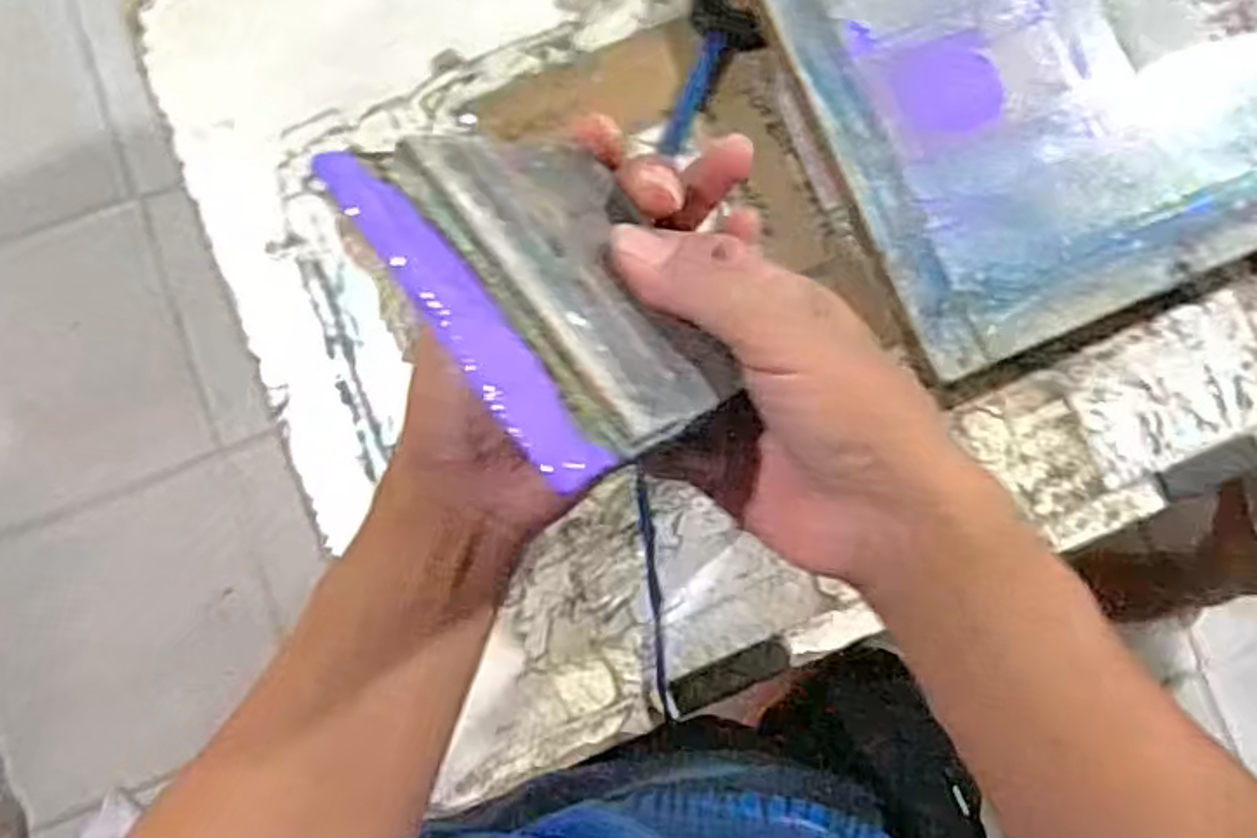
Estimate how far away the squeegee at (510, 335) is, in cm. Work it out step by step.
Endpoints: (420, 135), (662, 452)
Real size ≈ 11.6 cm
Size in pixels = sqrt((662 - 420)^2 + (452 - 135)^2) = 399 px
Focal length ≈ 980 px
Distance = focal length * real size / size in pixels = 980 * 11.6 / 399 = 28.5 cm
